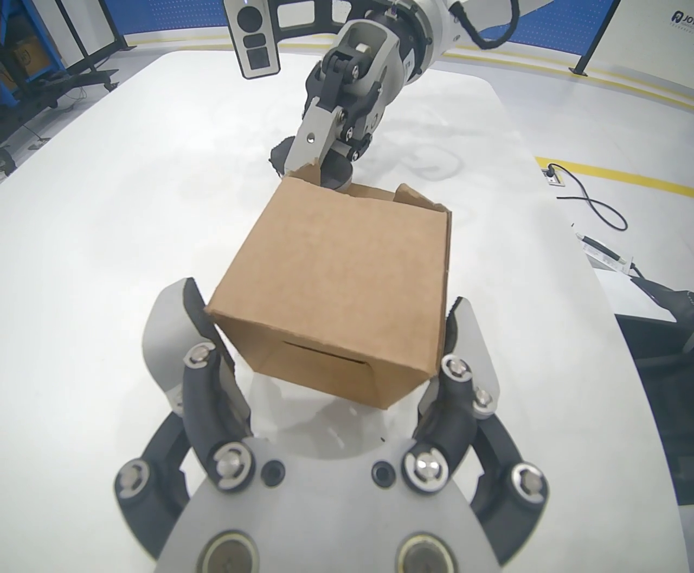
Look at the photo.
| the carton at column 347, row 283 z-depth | 9.5 centimeters |
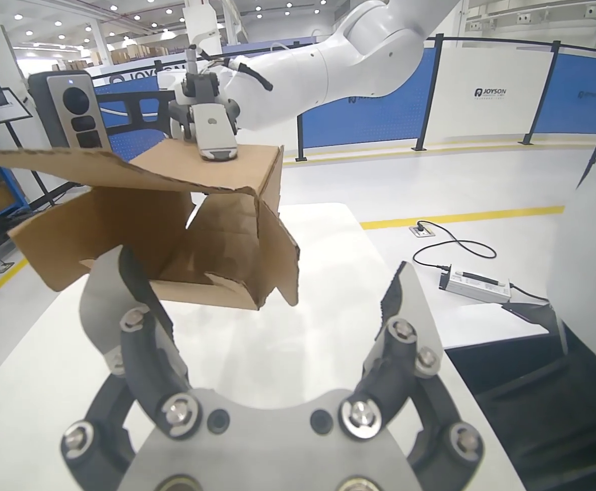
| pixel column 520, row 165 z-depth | 251.3 centimeters |
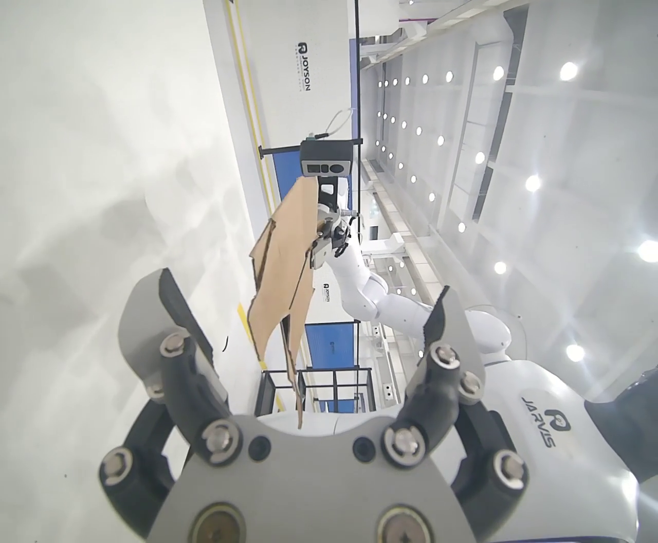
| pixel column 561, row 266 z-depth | 335.7 centimeters |
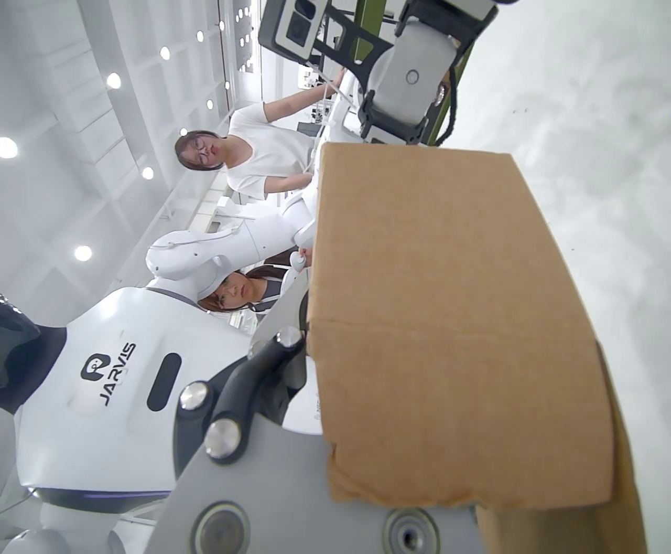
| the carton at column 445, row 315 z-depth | 6.5 centimeters |
